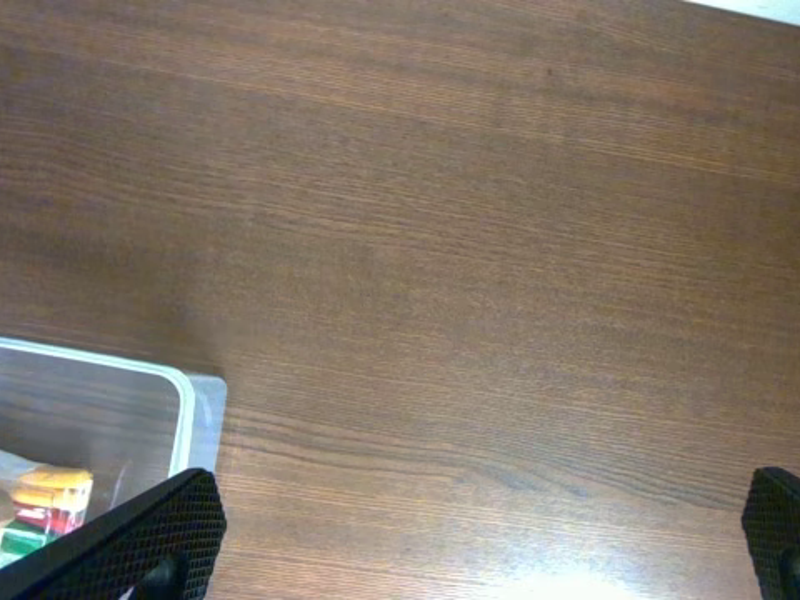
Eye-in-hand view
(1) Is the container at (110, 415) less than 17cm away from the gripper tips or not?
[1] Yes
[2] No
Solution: 2
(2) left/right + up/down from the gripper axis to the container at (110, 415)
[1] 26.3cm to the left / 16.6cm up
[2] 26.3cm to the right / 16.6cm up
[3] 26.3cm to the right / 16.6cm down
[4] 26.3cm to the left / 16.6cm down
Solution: 4
